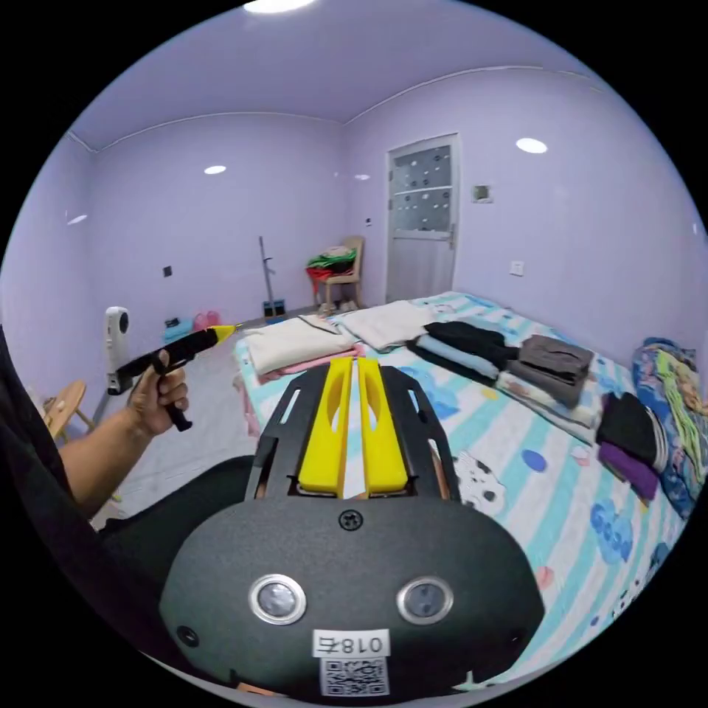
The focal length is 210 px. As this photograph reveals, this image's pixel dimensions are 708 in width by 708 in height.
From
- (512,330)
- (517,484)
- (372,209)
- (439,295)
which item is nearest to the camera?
(517,484)

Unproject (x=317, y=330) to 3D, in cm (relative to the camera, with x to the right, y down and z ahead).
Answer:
(-14.5, -12.5, 85.2)

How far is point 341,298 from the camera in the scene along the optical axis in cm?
285.1

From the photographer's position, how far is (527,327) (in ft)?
3.485

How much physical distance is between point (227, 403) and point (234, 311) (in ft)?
4.573

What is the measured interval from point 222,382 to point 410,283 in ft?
6.637

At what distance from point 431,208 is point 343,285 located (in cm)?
147.6

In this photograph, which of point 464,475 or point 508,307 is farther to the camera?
point 508,307

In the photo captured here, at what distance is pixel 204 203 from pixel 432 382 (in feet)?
8.988

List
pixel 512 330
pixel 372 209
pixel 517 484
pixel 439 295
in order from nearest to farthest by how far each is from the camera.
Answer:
1. pixel 517 484
2. pixel 512 330
3. pixel 439 295
4. pixel 372 209

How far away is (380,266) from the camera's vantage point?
7.586 ft

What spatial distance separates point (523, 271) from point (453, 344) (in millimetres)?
1122

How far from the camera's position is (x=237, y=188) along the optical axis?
1.651 m

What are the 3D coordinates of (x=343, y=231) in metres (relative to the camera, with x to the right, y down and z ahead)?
(-0.123, -1.753, 2.514)

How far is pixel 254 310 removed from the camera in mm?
2342

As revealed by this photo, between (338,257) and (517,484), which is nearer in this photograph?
(517,484)

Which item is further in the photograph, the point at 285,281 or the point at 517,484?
the point at 285,281

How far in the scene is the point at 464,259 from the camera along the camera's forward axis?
1496mm

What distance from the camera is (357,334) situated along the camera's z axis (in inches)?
33.23

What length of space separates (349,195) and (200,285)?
2195mm

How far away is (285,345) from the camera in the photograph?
744 millimetres

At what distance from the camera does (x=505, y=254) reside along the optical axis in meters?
1.185

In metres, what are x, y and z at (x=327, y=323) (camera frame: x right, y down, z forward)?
(-0.107, -0.164, 0.898)
